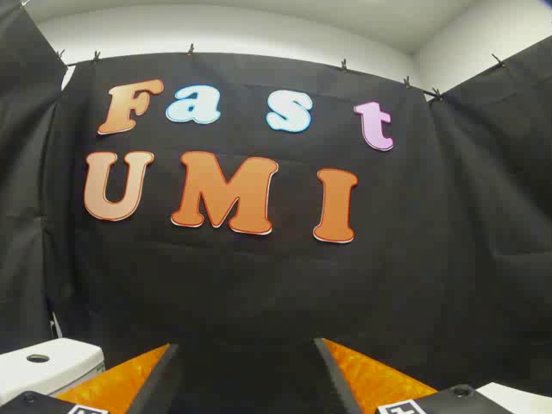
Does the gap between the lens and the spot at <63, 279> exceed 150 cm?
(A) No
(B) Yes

A

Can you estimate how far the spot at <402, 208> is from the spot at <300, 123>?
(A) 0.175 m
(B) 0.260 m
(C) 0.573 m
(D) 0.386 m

C

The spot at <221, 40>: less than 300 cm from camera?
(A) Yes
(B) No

A

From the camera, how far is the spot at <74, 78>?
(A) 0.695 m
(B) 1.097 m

B

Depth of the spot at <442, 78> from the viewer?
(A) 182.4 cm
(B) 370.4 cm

A

